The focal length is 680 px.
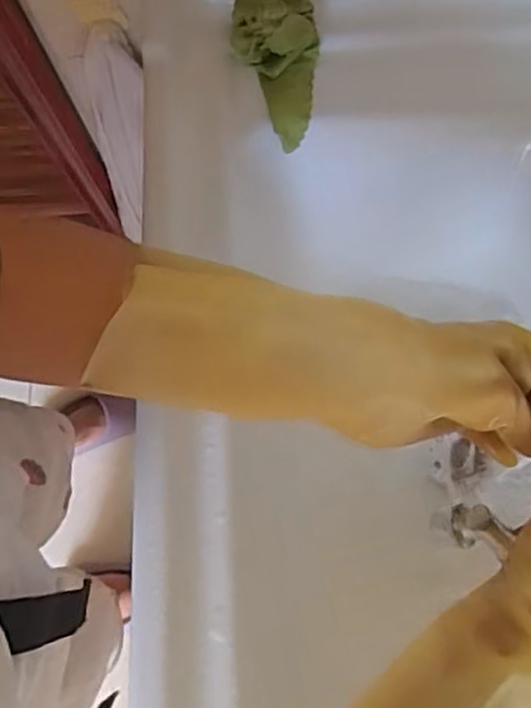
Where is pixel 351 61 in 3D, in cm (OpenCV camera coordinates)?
(7.4, -25.0, 54.0)

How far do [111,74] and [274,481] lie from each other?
0.43 m

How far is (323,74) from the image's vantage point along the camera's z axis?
21.18 inches

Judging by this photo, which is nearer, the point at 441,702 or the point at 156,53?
the point at 441,702

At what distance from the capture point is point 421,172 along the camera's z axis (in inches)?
21.91

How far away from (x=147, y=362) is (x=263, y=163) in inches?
11.39

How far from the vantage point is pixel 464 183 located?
555mm

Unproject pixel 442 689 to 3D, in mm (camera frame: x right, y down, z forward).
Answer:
(83, 150, 331)

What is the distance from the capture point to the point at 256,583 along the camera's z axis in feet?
2.02

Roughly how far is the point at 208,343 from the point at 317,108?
30.7 cm

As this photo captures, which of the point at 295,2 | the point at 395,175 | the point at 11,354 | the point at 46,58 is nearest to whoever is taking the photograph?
the point at 11,354

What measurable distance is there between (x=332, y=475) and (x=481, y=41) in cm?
40.2

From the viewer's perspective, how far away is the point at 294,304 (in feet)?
1.00

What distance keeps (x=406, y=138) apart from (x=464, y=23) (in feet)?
0.37

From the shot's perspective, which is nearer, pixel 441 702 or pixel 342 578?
pixel 441 702

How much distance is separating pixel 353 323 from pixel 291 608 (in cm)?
36.0

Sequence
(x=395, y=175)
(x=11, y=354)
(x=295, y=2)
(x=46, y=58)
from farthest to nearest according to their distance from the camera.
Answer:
1. (x=46, y=58)
2. (x=395, y=175)
3. (x=295, y=2)
4. (x=11, y=354)

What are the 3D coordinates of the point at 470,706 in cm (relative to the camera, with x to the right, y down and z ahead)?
(9.2, 15.2, 31.9)

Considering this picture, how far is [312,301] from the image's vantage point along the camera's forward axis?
0.31 m

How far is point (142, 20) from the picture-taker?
556 mm

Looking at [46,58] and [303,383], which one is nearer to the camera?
[303,383]

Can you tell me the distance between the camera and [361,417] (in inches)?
13.96

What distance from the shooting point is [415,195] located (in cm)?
56.4
